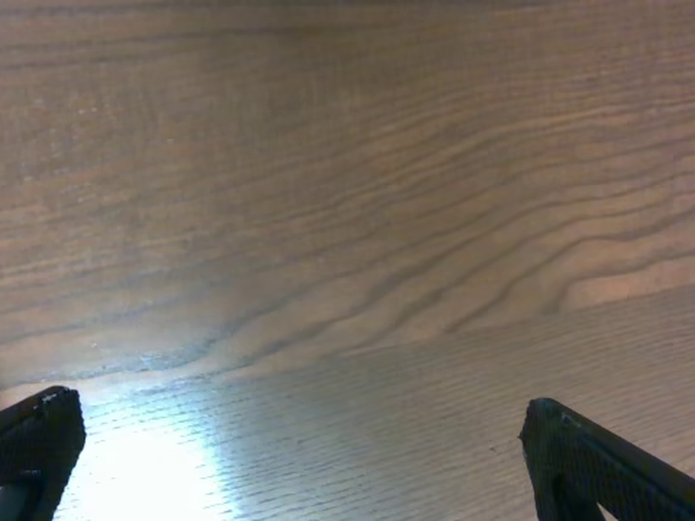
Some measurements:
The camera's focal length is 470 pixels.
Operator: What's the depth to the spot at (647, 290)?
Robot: Looks like 32.9 cm.
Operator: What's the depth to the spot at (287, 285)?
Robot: Looks like 27.7 cm.
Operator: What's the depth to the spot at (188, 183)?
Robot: Looks like 26.0 cm.
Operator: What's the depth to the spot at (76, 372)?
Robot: Looks like 25.4 cm.
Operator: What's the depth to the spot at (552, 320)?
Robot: Looks like 31.6 cm.
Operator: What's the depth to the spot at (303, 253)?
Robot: Looks like 27.8 cm.
